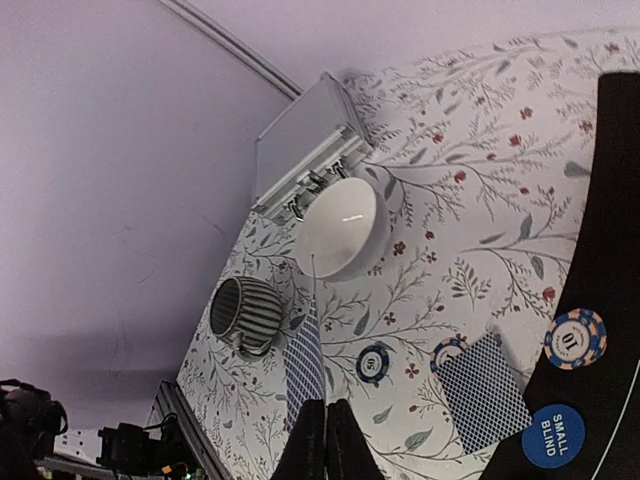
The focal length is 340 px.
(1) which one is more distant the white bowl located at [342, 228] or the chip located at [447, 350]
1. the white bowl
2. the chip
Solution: 1
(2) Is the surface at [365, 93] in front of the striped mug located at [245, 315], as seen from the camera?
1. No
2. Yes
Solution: 1
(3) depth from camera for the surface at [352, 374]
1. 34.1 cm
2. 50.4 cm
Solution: 1
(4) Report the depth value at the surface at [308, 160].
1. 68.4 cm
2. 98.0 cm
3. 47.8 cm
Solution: 3
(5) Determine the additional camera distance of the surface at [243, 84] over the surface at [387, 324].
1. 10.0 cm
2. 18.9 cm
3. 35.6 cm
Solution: 3
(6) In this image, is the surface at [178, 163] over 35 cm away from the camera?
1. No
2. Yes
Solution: 2
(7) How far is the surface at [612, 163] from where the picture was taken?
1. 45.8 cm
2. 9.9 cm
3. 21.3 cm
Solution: 3
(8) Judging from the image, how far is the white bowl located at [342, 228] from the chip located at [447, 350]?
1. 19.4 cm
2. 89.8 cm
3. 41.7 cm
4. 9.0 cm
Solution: 1
